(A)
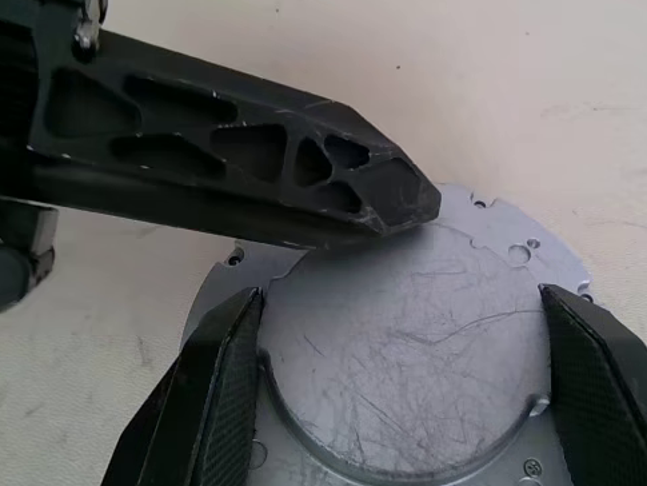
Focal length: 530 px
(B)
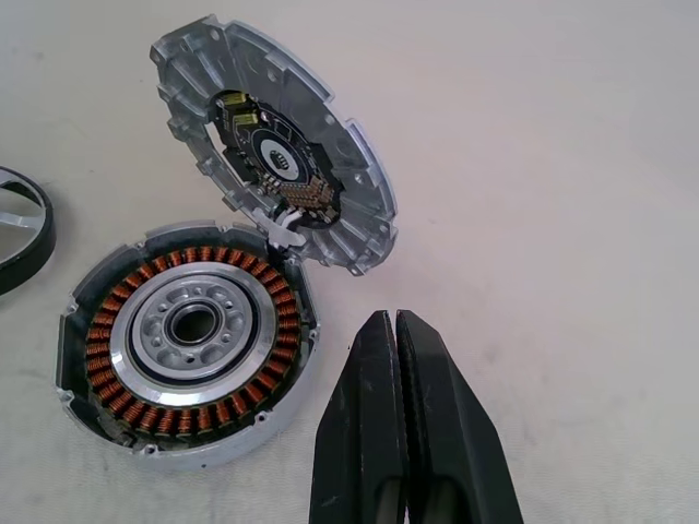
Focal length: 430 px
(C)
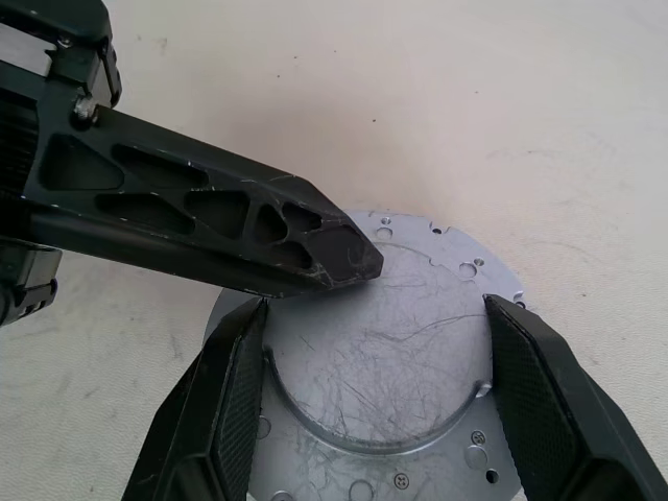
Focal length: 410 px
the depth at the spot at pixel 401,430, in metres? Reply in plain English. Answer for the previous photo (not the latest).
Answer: Along the camera's viewing axis, the spot at pixel 401,430 is 0.067m out.
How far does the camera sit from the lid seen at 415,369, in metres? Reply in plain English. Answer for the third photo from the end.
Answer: The distance from the camera to the lid seen at 415,369 is 0.094m.
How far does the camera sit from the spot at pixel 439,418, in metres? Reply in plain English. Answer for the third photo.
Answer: The camera depth at the spot at pixel 439,418 is 0.086m.
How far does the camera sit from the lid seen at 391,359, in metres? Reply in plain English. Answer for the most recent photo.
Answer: Along the camera's viewing axis, the lid seen at 391,359 is 0.093m out.
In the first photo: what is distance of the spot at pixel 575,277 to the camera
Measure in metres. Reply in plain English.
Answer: The distance between the lens and the spot at pixel 575,277 is 0.107m.
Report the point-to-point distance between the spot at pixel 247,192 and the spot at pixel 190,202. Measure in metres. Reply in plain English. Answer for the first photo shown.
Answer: The straight-line distance between the spot at pixel 247,192 and the spot at pixel 190,202 is 0.008m.
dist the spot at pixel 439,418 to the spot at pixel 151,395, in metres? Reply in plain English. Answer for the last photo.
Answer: The real-world distance between the spot at pixel 439,418 and the spot at pixel 151,395 is approximately 0.090m.
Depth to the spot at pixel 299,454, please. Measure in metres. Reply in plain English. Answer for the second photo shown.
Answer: The spot at pixel 299,454 lies at roughly 0.159m from the camera.
